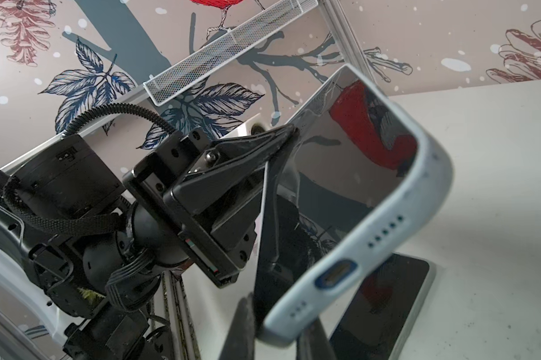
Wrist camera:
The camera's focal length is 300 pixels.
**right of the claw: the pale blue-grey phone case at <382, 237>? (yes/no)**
Yes

